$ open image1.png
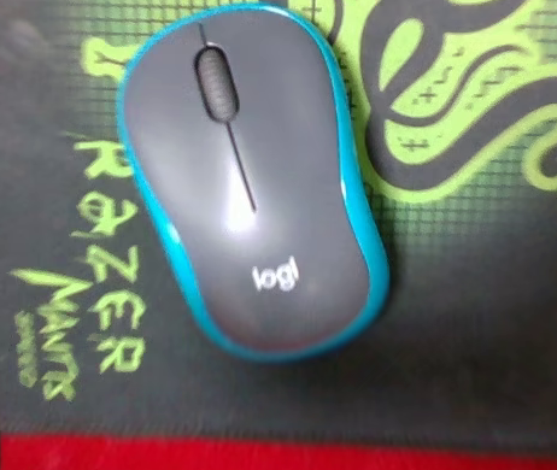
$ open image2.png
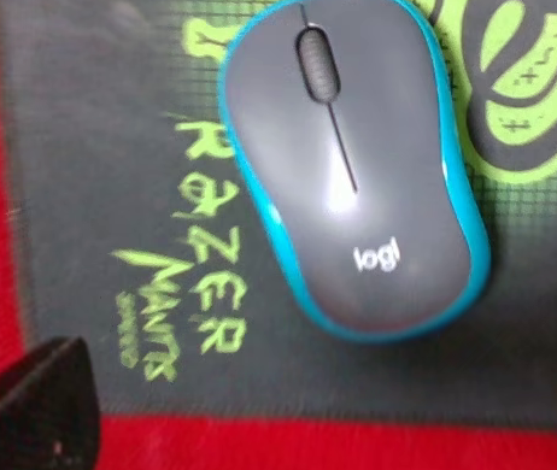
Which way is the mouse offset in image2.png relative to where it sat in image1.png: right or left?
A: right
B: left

A

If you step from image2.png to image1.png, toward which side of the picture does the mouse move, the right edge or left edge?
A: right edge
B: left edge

B

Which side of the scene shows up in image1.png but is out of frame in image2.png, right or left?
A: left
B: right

B

